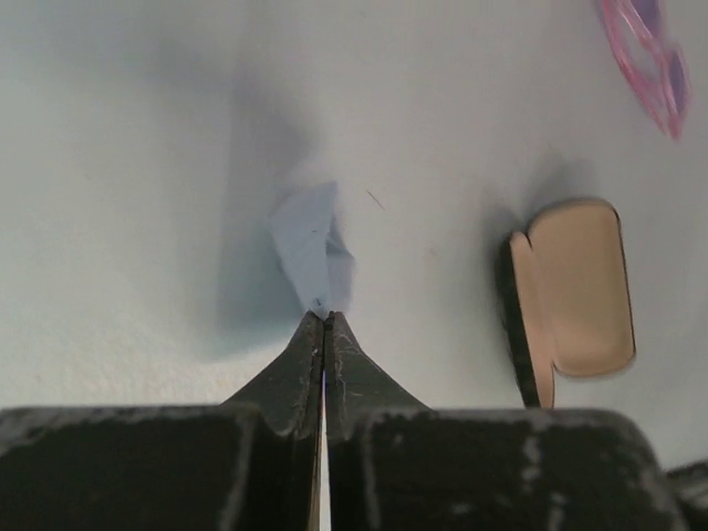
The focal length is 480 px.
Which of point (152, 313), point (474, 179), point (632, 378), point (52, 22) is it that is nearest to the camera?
point (52, 22)

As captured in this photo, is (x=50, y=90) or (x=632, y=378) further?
(x=632, y=378)

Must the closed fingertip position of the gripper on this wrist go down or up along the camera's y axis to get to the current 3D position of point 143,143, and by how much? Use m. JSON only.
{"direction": "up", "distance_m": 0.074}

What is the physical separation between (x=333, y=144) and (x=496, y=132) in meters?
0.116

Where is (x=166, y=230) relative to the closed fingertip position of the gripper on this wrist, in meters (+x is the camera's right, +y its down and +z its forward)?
(-0.082, -0.035, 0.076)

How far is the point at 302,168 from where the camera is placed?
0.250m

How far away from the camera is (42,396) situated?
218 millimetres

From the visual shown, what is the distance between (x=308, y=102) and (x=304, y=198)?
0.162 feet

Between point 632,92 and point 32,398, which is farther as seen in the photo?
point 632,92

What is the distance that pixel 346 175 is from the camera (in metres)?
0.264

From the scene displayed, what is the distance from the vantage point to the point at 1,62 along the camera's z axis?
0.582ft

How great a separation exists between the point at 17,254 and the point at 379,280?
19.0 centimetres

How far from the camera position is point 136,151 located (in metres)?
0.209

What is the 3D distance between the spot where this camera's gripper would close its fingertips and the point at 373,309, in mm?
152

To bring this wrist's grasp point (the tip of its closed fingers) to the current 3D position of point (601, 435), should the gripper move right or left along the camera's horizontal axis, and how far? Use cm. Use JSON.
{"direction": "right", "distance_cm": 2.6}

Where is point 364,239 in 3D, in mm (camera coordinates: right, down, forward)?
(6, -15, 282)

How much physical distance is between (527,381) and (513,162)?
15.0 centimetres

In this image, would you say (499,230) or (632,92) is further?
(632,92)

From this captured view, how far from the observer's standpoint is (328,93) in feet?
0.807

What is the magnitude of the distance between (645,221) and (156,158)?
39.2 cm

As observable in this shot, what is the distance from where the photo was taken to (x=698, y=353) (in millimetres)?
531

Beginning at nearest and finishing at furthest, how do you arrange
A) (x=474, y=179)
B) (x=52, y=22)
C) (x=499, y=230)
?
(x=52, y=22) < (x=474, y=179) < (x=499, y=230)

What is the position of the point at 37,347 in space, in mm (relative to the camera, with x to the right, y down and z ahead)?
(-147, 38, 211)

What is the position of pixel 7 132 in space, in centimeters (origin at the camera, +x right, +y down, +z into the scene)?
(-14.0, -5.4, 18.4)

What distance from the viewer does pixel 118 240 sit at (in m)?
0.216

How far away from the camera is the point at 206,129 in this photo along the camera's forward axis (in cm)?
22.1

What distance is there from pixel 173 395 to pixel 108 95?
152mm
